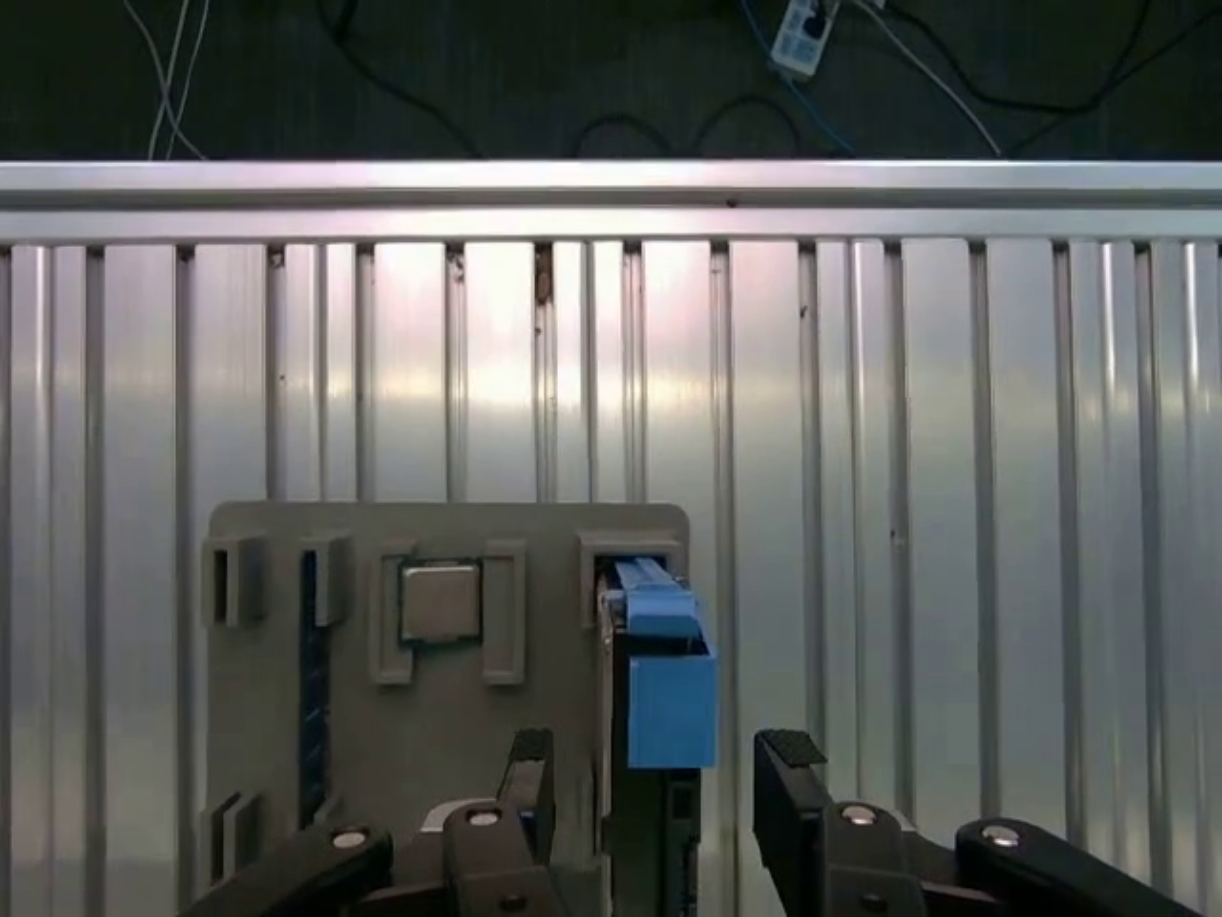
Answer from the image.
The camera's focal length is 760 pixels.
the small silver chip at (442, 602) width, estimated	3 cm
